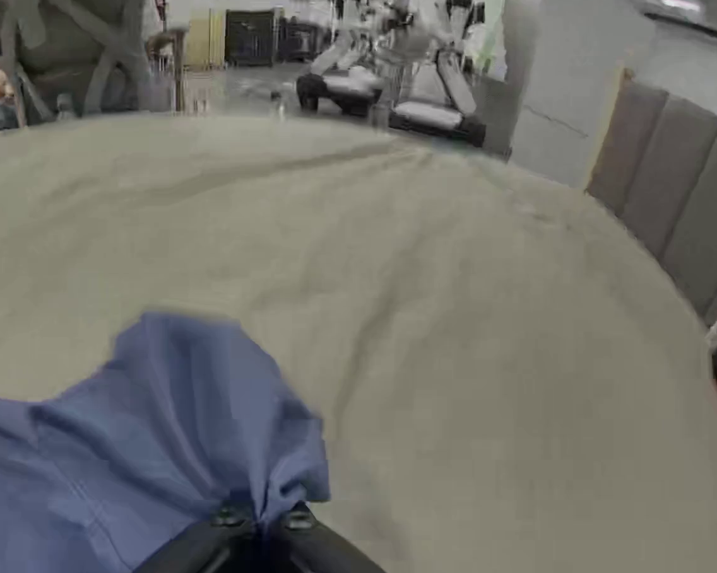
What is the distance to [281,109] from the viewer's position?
3.161 metres

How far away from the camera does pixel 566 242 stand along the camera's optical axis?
0.491m

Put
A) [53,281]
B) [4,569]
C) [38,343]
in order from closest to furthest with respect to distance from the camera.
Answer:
[4,569] → [38,343] → [53,281]

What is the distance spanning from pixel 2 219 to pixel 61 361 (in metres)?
0.267

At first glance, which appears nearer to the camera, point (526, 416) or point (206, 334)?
point (206, 334)

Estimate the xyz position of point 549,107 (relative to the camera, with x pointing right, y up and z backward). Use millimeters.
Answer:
(1512, 1373, -2361)

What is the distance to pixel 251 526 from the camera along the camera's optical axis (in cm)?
10.8

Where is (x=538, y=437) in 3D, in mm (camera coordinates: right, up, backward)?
(122, -91, -206)

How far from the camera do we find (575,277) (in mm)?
407

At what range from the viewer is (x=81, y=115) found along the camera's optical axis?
692 millimetres

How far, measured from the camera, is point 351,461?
0.165m

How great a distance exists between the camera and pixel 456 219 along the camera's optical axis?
43.1 centimetres

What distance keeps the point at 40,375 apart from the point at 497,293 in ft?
1.185

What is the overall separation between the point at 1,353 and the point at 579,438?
397 mm

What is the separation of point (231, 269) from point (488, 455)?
218 millimetres

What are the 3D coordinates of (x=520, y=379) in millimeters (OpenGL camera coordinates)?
(120, -62, -243)

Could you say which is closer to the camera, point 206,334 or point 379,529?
point 379,529

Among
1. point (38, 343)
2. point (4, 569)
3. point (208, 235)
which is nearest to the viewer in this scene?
point (4, 569)

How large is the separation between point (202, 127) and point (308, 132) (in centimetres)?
19.1

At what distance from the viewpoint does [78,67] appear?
620mm

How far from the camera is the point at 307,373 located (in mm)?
201

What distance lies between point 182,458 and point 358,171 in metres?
0.433
